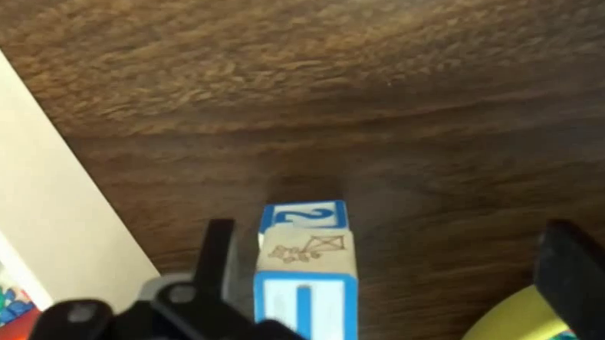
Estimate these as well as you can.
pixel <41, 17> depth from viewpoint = 19 centimetres.
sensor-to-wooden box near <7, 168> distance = 17 centimetres.
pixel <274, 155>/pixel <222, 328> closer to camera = Pixel <222, 328>.
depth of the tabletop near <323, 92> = 20 centimetres.
